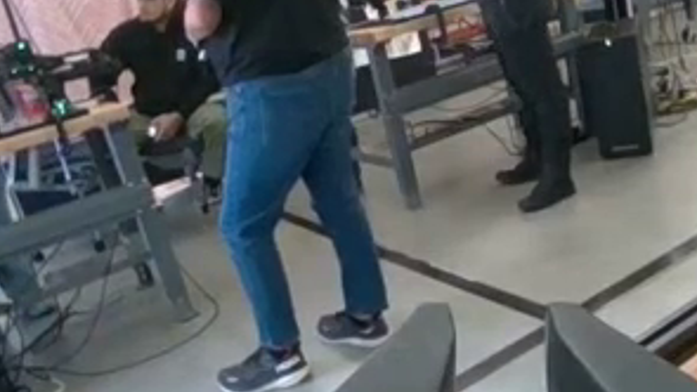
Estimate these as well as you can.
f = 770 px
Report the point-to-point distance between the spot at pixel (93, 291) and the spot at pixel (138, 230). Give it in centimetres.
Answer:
About 69 cm.
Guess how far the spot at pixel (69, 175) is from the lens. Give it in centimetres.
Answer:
About 288 cm.
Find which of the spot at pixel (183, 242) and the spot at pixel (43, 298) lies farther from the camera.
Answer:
The spot at pixel (183, 242).
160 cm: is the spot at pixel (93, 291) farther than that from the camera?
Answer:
Yes.
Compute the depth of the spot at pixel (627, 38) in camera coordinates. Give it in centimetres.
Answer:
About 318 cm.
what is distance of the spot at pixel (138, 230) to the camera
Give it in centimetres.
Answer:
About 297 cm.
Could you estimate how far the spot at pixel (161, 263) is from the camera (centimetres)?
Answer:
About 289 cm.
